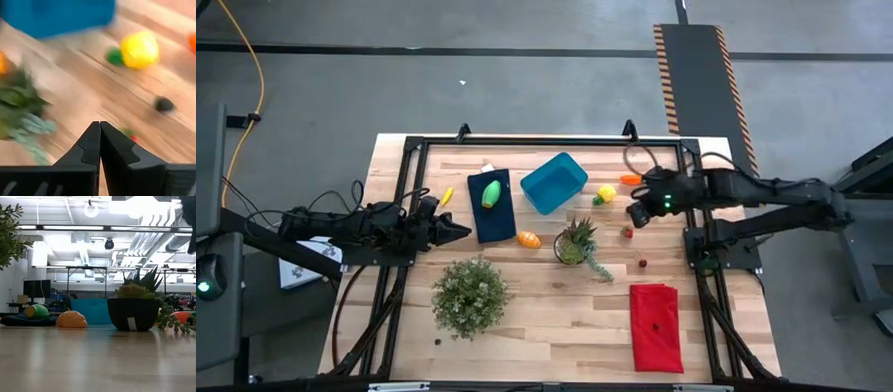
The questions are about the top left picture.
[request] If I'm looking through this camera, how far away is the lemon at (140, 48)? No need to be exact.
[reply] 24 centimeters
[request] How far must I translate sideways so my jaws align with the lemon at (140, 48)? No need to be exact.
[reply] right by 7 centimeters
[request] Need the vertical delta between the gripper's pointing axis and the lemon at (140, 48) in gripper coordinates. No need to be exact.
[reply] up by 3 centimeters
